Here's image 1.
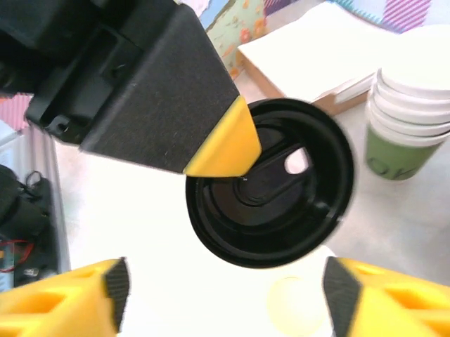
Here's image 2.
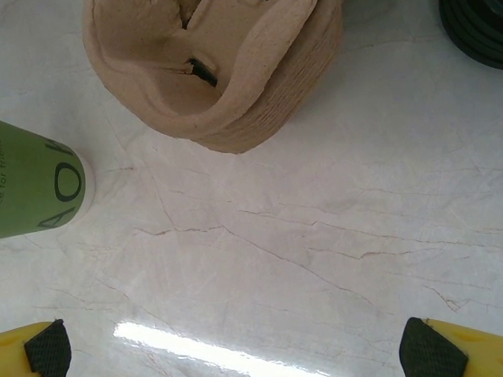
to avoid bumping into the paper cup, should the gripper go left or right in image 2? Right
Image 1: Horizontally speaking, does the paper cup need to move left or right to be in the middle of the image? Left
